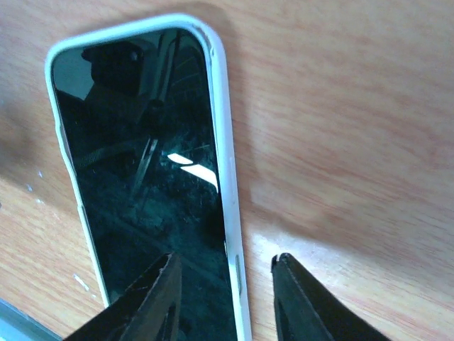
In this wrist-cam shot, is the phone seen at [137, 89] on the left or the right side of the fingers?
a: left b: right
a: left
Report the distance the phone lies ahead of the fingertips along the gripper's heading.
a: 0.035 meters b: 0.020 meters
a: 0.035 meters
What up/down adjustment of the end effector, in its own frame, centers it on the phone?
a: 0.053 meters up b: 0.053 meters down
a: 0.053 meters up
